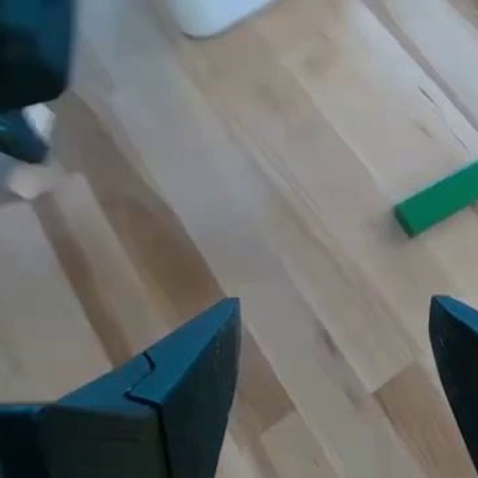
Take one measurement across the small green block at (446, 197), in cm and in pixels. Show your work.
Real size: about 2.3 cm
Edges: (438, 182), (454, 211)
Size in pixels = sqrt((454 - 438)^2 + (211 - 182)^2) = 33 px
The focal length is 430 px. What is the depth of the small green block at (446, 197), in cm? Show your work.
Depth = focal length * real size / size in pixels = 430 * 2.3 / 33 = 30.0 cm
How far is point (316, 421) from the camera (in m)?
0.273
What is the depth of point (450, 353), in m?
0.093
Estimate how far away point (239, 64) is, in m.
0.349
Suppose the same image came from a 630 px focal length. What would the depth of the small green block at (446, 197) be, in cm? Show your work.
Depth = focal length * real size / size in pixels = 630 * 2.3 / 33 = 43.9 cm
